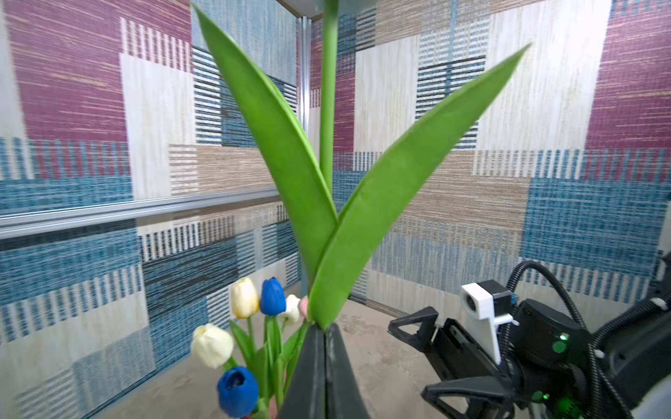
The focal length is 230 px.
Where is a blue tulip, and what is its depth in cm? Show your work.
Pixel: (238, 386)
Opposite edges: (219, 394), (258, 389)
Size in pixels = sqrt((258 - 219)^2 + (394 - 389)^2) = 39 px
True size: about 3.5 cm
Depth = focal length * true size / size in pixels = 230 * 3.5 / 39 = 20.6 cm
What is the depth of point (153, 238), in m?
0.552
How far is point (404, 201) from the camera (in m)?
0.078
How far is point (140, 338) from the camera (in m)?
0.549
